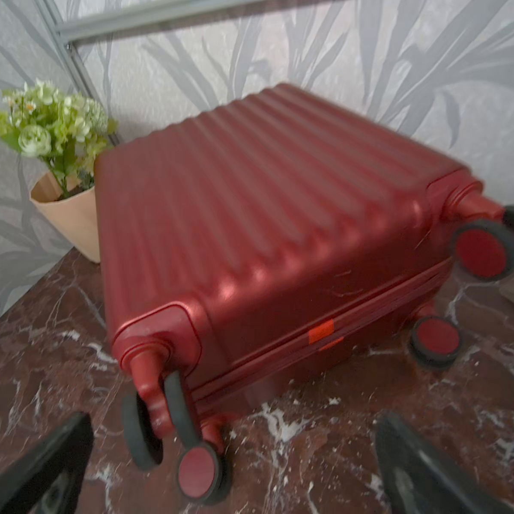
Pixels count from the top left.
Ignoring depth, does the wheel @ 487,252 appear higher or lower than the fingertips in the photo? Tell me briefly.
The wheel @ 487,252 is higher in the photo.
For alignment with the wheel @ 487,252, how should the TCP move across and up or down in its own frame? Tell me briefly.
It's 227 mm to the right and 22 mm down.
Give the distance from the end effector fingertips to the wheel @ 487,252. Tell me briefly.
It's 286 mm.
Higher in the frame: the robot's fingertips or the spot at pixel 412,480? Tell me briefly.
In the frame, the robot's fingertips appear higher than the spot at pixel 412,480.
